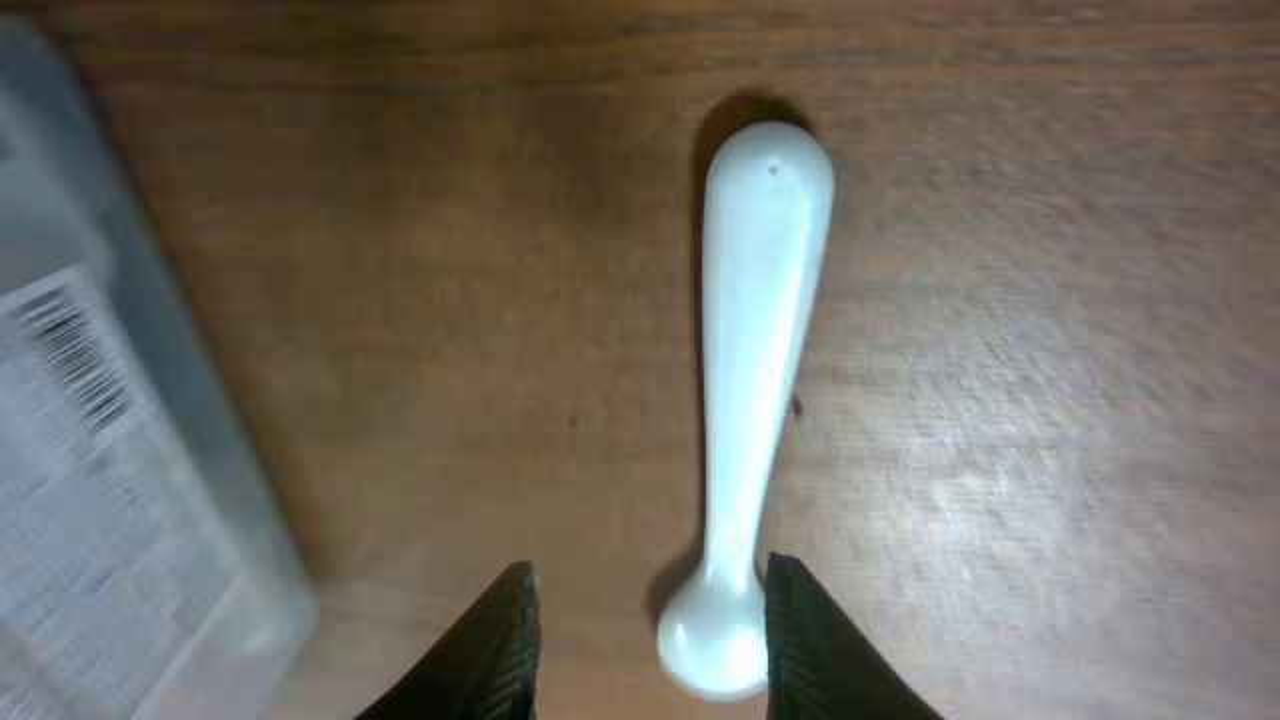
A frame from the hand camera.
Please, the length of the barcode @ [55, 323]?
2.5 cm

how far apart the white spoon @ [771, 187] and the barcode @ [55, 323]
12.5 cm

